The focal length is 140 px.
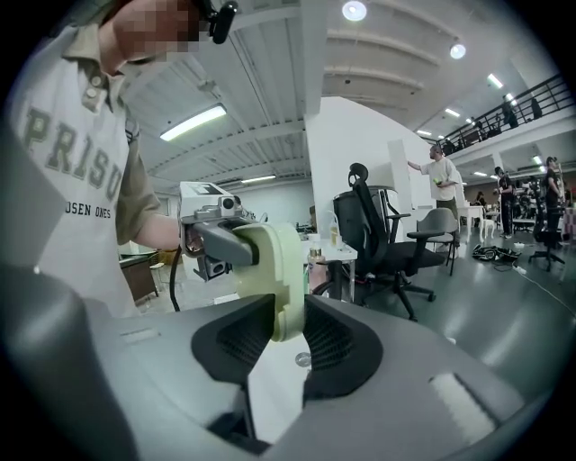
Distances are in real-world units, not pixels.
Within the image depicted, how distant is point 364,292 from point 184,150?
4073mm

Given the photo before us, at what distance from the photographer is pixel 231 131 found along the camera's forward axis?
7.226 ft

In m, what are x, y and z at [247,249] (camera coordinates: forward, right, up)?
(0.120, -0.040, -0.021)

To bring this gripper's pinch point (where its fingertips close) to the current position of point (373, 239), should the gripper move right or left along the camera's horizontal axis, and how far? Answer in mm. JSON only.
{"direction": "right", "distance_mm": 615}

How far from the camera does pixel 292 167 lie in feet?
13.86

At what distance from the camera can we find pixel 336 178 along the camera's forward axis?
1.91 meters

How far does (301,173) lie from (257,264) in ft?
15.70

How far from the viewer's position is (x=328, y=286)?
0.34m

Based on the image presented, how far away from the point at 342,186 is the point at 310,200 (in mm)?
2821

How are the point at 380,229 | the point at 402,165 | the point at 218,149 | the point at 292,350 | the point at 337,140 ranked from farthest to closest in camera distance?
the point at 218,149, the point at 337,140, the point at 402,165, the point at 380,229, the point at 292,350

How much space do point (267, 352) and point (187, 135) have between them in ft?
10.71

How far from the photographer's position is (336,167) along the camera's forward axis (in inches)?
76.00

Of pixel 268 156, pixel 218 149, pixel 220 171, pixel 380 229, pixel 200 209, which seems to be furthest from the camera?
pixel 220 171

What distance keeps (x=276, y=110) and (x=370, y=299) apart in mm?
2776

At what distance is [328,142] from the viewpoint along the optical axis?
1741mm

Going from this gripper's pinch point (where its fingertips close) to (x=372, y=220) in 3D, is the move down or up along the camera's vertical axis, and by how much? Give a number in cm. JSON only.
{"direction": "up", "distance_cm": 9.9}

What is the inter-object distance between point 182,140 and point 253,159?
6.419 ft

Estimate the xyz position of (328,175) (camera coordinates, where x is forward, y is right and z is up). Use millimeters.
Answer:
(1771, 520, 720)

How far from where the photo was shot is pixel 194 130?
1.85 m

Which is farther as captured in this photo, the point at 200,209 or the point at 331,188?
the point at 331,188

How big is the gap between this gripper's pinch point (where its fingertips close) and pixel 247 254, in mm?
45

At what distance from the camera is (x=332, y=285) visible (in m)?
0.37

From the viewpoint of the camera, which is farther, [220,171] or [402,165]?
[220,171]

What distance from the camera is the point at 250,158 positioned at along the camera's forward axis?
11.397 ft

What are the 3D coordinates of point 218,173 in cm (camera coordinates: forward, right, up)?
(408.2, -243.1, 181.5)

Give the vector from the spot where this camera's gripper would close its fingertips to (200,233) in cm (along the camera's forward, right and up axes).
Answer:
(4.2, -10.3, 4.5)
